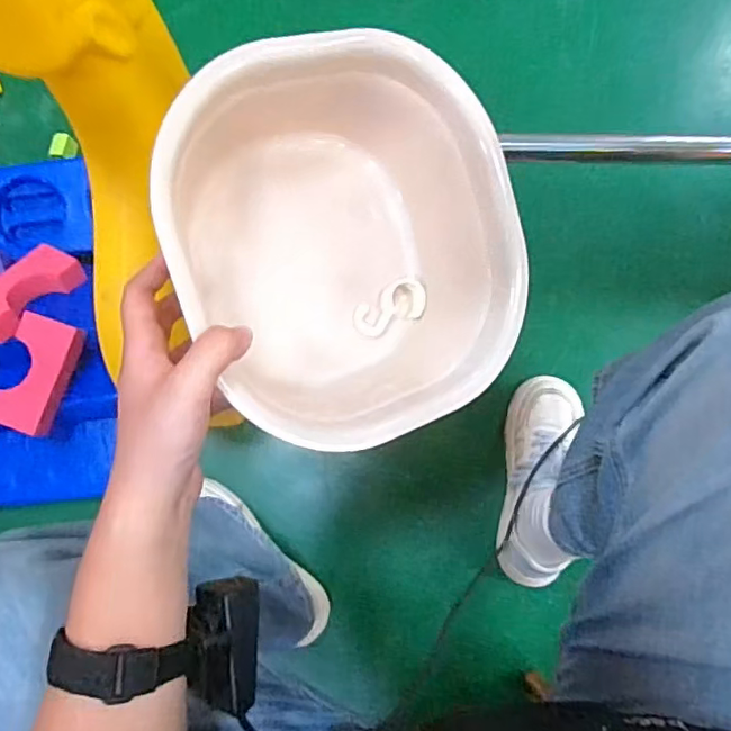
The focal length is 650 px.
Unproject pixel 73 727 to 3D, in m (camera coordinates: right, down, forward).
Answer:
(-0.143, 0.177, 0.320)

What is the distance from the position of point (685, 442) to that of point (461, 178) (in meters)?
0.24

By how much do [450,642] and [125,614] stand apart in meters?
0.63

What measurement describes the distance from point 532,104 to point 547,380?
1.569 feet

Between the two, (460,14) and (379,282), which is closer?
(379,282)

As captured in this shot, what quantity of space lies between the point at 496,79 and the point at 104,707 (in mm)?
1022

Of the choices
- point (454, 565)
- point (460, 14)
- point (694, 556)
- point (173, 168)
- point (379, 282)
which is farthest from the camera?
point (460, 14)

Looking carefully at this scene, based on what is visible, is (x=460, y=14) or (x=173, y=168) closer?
(x=173, y=168)

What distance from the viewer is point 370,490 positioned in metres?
0.94

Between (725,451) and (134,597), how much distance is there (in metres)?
0.36

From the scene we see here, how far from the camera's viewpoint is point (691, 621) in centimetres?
42.6

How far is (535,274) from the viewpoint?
37.79 inches

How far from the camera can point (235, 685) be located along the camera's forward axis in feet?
1.21

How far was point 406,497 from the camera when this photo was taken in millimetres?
937

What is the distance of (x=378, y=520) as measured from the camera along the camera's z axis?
935 mm

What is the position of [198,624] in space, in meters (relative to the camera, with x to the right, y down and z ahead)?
(-0.093, 0.144, 0.364)

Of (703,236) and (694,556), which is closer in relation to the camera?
(694,556)

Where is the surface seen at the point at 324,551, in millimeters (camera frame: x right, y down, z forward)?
(-58, 264, 927)

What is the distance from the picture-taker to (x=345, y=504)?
0.94 meters

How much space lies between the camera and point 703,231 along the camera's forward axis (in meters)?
0.91

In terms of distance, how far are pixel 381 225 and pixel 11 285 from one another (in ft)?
2.03

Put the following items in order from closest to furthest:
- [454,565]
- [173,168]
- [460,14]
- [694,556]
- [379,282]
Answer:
[173,168] < [694,556] < [379,282] < [454,565] < [460,14]

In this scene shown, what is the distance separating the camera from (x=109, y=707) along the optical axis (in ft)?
1.07
